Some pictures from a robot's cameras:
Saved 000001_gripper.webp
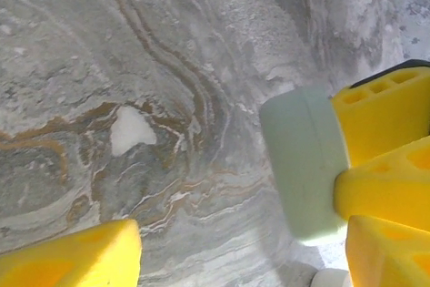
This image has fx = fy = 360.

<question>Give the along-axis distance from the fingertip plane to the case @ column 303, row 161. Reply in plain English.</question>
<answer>3 cm along the approach axis.</answer>
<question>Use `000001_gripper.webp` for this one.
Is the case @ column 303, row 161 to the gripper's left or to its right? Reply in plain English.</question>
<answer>right</answer>
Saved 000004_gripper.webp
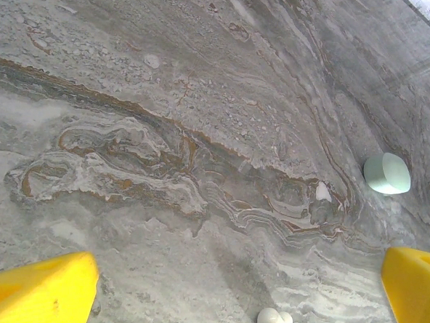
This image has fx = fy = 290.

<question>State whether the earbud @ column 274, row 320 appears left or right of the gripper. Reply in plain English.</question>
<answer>I'm going with right.</answer>
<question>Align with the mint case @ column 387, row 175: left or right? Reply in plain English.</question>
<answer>Going by the photo, right.</answer>
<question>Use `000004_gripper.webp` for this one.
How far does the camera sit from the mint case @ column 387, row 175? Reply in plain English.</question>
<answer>It's about 29 cm away.</answer>
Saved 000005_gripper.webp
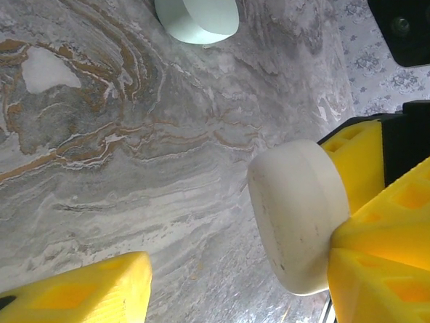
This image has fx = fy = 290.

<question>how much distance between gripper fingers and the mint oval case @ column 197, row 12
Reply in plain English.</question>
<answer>The gap is 13 cm.</answer>
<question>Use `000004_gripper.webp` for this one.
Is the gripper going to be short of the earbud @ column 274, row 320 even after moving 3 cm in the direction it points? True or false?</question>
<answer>true</answer>
